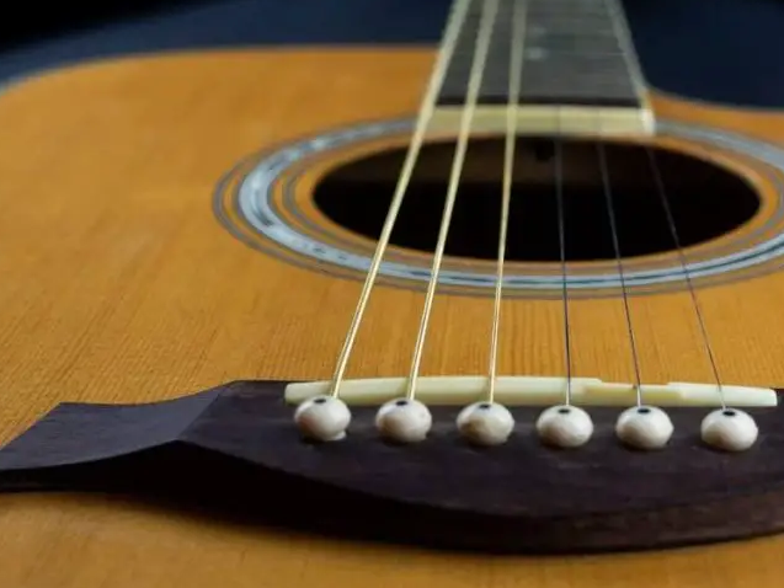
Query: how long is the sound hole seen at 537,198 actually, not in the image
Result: 3.9 inches
